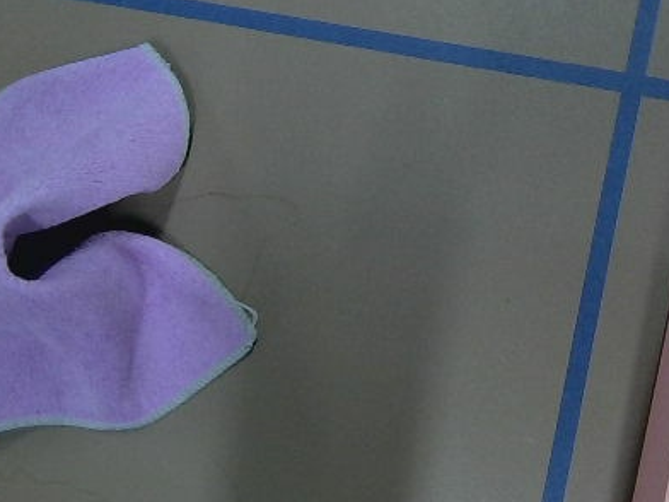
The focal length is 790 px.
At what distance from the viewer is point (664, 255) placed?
37.2 centimetres

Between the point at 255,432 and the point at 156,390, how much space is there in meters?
0.06

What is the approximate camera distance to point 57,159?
383mm

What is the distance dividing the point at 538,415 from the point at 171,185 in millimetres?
223

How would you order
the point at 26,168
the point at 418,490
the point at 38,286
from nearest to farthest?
the point at 38,286
the point at 418,490
the point at 26,168

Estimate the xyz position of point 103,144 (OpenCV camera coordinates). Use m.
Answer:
(-0.108, -0.050, 0.387)

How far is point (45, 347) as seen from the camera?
40.1 cm

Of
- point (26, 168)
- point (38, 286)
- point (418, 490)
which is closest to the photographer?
point (38, 286)

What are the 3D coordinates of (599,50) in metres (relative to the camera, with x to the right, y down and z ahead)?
(0.133, -0.101, 0.387)

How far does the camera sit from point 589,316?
14.84 inches

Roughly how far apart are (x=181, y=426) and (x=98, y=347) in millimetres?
61

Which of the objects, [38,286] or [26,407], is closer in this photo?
[38,286]

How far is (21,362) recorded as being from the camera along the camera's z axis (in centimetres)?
41.4

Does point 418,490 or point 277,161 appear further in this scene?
point 277,161

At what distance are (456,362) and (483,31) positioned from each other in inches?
6.63

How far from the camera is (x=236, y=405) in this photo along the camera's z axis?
40.8 centimetres

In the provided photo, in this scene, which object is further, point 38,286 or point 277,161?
point 277,161

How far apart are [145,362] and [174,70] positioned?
0.504 feet

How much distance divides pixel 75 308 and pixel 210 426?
9.1cm

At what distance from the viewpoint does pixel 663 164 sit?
376mm

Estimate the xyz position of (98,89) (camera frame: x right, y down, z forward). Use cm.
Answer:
(-12.1, -8.3, 42.3)

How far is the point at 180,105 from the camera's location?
0.42 metres

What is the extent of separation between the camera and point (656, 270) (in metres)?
0.37
